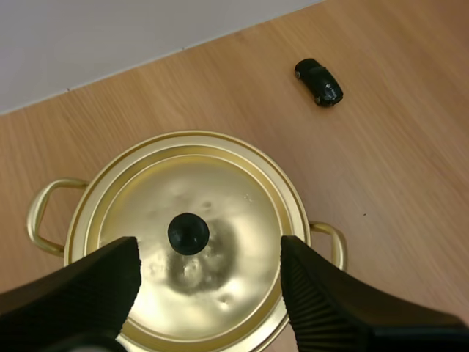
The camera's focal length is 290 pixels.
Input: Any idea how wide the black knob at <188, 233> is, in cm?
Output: about 2.5 cm
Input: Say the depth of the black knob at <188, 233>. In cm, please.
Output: about 17.6 cm
